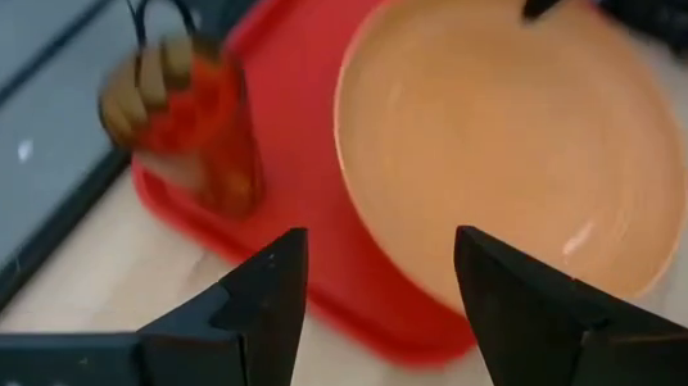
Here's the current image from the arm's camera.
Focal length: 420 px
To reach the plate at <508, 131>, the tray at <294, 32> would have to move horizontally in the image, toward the right.
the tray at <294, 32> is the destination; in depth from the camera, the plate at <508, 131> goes farther
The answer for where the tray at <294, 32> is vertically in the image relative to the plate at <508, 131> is up.
